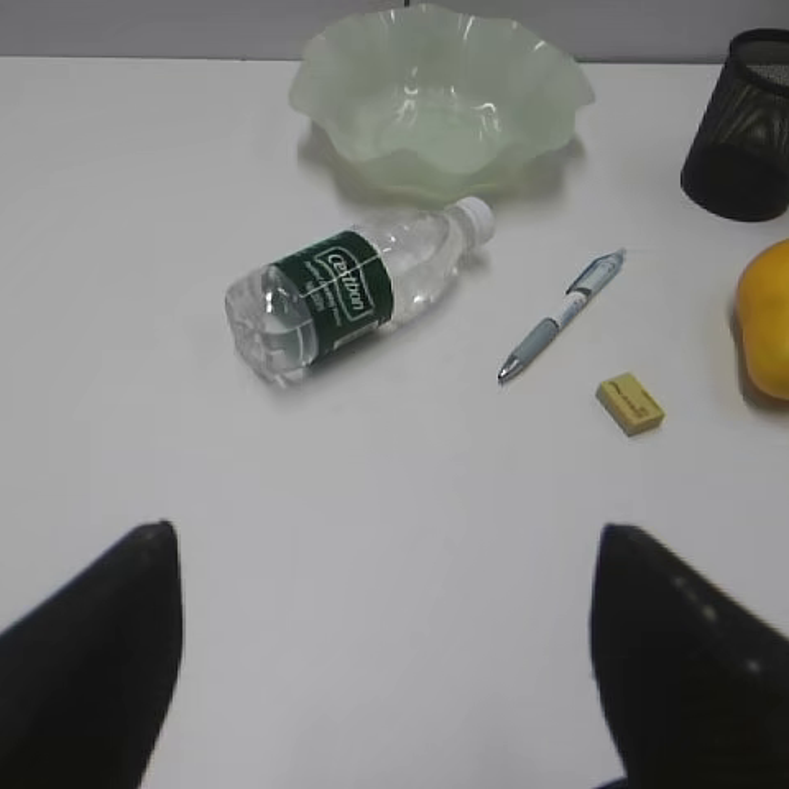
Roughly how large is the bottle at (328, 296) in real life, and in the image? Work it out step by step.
Actual size ≈ 17.7 cm
Endpoints: (235, 346), (490, 212)
Size in the image = √((490 - 235)² + (346 - 212)²) = 288 px
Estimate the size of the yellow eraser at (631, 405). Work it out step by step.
Actual size ≈ 3.3 cm
Endpoints: (610, 380), (649, 427)
Size in the image = √((649 - 610)² + (427 - 380)²) = 61 px
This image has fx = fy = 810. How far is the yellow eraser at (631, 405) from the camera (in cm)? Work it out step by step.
Distance from the camera = focal length × actual size / size in the image = 810 × 3.3 / 61 = 43.8 cm
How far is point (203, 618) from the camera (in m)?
0.361
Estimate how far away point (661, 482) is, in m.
0.420
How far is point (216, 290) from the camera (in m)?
0.501
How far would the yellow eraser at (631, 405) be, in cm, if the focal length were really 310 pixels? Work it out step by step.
Distance from the camera = focal length × actual size / size in the image = 310 × 3.3 / 61 = 16.8 cm
